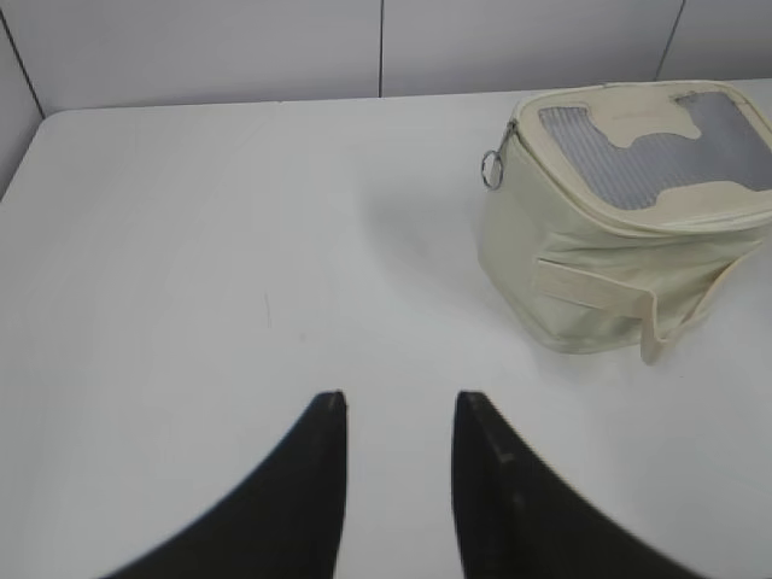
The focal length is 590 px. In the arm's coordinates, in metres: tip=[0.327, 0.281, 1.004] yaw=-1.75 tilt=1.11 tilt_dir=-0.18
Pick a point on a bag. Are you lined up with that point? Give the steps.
Bag: at (631, 196)
Where the gripper would land if it went straight down: below the picture
Gap right in the picture ≈ 0.144 m
Gap up in the picture ≈ 0.221 m
Picture right, in the arm's axes = (cos(yaw), sin(yaw)) = (cos(-1.75), sin(-1.75)) = (-0.178, -0.984)
Picture up, in the arm's axes = (-sin(yaw), cos(yaw)) = (0.984, -0.178)
Move = gap right × picture right + gap up × picture up = 0.144 × (-0.178, -0.984) + 0.221 × (0.984, -0.178) = (0.192, -0.181) m
Goal = tip + move = (0.327, 0.281) + (0.192, -0.181) = (0.519, 0.100) m
Distance to move = √(0.192² + (-0.181)²) = 0.264 m
Lined up (within 0.02 m)? 0.264 ≥ 0.02, so no
